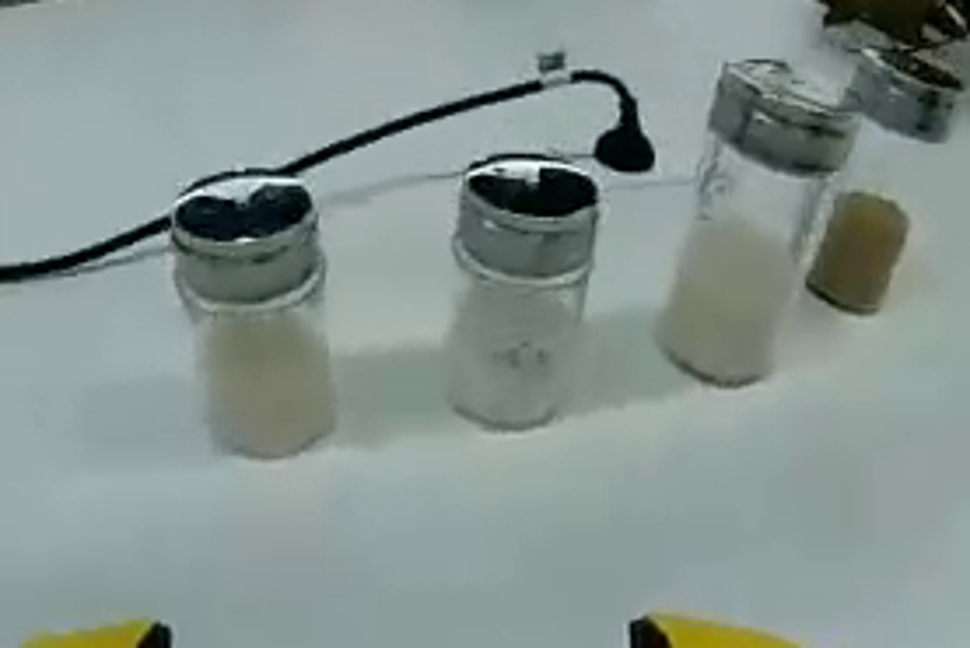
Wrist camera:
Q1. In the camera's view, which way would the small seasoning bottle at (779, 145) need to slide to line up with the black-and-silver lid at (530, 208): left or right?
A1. left

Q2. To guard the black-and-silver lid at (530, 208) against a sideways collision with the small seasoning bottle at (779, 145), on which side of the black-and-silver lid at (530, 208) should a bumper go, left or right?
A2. right

